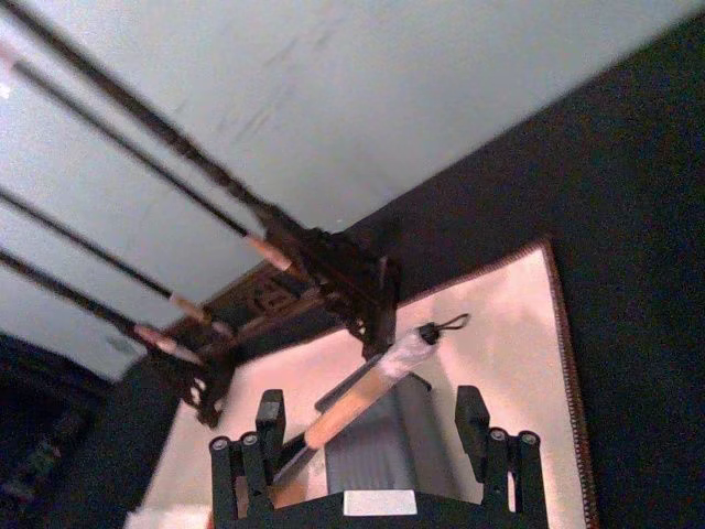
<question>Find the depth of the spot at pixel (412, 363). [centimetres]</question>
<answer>18.8</answer>
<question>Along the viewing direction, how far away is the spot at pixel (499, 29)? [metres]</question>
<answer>0.333</answer>
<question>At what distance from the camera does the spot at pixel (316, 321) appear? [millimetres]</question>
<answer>441</answer>
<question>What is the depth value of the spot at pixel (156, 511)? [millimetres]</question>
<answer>451</answer>
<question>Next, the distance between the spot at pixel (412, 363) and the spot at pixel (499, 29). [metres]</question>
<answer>0.282</answer>
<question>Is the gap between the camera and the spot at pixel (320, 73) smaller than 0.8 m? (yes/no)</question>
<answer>yes</answer>
